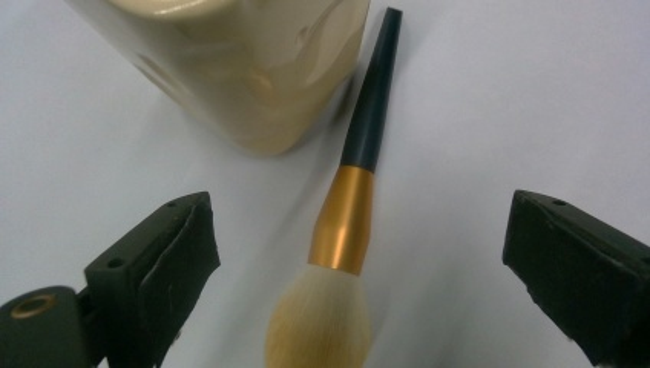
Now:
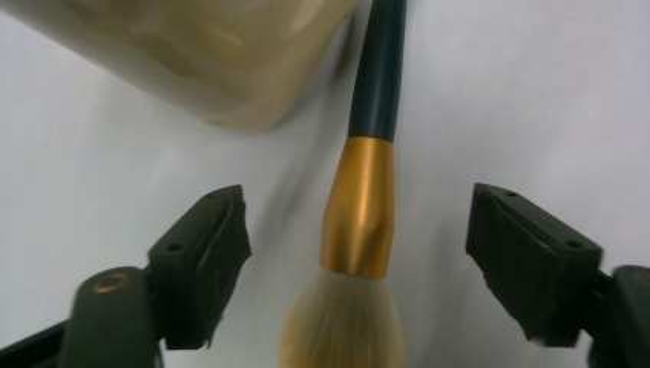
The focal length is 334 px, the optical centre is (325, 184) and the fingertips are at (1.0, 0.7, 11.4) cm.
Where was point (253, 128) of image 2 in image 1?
[267, 151]
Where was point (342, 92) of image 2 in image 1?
[339, 132]
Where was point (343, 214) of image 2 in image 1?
[330, 222]
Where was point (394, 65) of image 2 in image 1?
[380, 114]
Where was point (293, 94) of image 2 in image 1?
[301, 129]
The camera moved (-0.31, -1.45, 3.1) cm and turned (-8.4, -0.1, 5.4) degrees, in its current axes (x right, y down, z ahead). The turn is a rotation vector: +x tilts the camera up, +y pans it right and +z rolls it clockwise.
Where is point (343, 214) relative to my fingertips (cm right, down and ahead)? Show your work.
Same point in image 1: (330, 222)
Lens distortion: small
Corrected for the turn = (330, 222) rotated by (8.4, 0.1, -5.4) degrees = (332, 172)
Shift in y = 172 - 214 = -42 px
Pixels from centre = 172 - 184 = -12 px
Depth = (focal length * move down - pixels from centre * move ahead) / shift = (334 * (-1.45) - (-12) * 3.1) / (-42) = (-484.3 - (-37.2)) / (-42) = -447.1 / (-42) = 10.6 cm
Right of the camera = (x - centre x) * depth / focal length = (343 - 325) * 10.6 / 334 = 0.6 cm
Down from the camera = (y - centre y) * depth / focal length = (214 - 184) * 10.6 / 334 = 1.0 cm
Offset = (right, down, depth) - fingertips = (0.6, 1.0, 10.6) - (1.0, 0.7, 11.4) = (-0.4, 0.3, -0.8) cm
Would the fingertips close on that exact spot? yes
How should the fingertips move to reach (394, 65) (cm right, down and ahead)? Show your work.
Same point in image 1: (380, 114)
Lens distortion: small
Corrected for the turn = (380, 114) rotated by (8.4, 0.1, -5.4) degrees = (374, 56)
Shift in x = 374 - 394 = -20 px
Pixels from centre = 374 - 325 = 49 px
Depth = (focal length * move right - pixels from centre * move ahead) / shift = (334 * (-0.31) - 49 * 3.1) / (-20) = (-103.54 - 151.9) / (-20) = -255.44 / (-20) = 12.8 cm
Right of the camera = (x - centre x) * depth / focal length = (394 - 325) * 12.8 / 334 = 2.6 cm
Down from the camera = (y - centre y) * depth / focal length = (65 - 184) * 12.8 / 334 = -4.6 cm
Offset = (right, down, depth) - fingertips = (2.6, -4.6, 12.8) - (1.0, 0.7, 11.4) = (1.6, -5.3, 1.4) cm
Would the fingertips close on that exact spot? no
